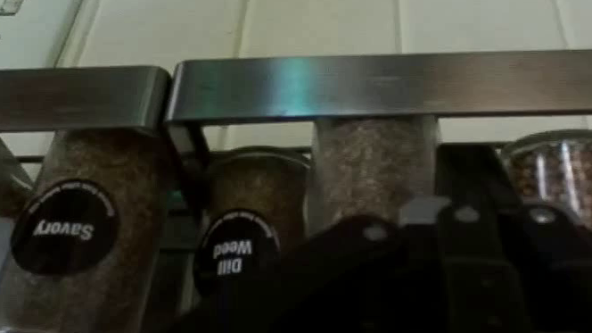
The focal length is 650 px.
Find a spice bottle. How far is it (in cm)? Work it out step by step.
Position in the image: (70, 293)
Endpoints: (8, 253), (144, 308)
Size in the image = √((144 - 8)² + (308 - 253)²) = 147 px
Real size ≈ 4.1 cm
Depth = focal length · real size / size in the image = 650 · 4.1 / 147 = 18.1 cm
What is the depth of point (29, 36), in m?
0.345
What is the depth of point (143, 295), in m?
0.194
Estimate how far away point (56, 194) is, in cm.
19.5
